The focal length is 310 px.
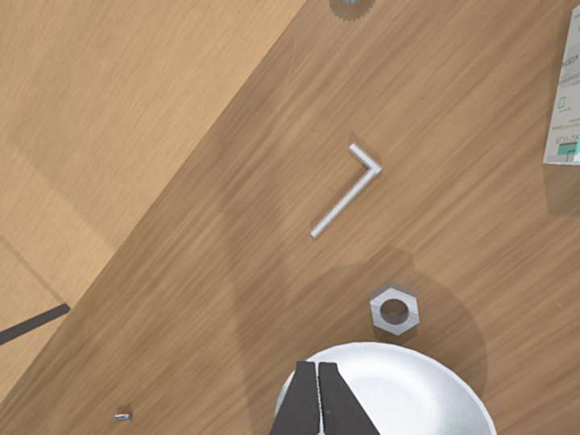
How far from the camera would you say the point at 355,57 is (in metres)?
0.23

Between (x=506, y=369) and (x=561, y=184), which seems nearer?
(x=561, y=184)

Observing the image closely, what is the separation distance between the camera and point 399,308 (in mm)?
245

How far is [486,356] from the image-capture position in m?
0.23

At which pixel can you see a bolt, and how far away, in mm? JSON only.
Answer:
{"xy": [124, 416], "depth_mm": 325}

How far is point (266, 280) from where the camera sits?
0.27 meters

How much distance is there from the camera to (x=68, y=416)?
13.90 inches

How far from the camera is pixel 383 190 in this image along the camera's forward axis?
0.23 meters

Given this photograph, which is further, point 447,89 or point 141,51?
point 141,51

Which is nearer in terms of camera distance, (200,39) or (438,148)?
(438,148)

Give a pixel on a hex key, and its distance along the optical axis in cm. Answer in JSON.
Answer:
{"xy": [353, 191], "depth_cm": 23.4}

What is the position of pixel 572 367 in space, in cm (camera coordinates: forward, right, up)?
(22.2, 20.0, -10.6)

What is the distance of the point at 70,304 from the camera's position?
1.50m

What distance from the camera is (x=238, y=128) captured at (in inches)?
9.98

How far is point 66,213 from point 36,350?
0.78 metres

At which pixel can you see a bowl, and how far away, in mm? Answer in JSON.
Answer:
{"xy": [405, 391], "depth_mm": 250}

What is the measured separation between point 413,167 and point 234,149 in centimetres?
14.0

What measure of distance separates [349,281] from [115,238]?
1394 millimetres

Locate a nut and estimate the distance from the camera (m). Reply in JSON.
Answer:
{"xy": [394, 320], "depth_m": 0.237}

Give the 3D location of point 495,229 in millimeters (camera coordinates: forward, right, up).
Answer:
(220, 145, -8)

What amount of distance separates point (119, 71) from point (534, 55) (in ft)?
4.68
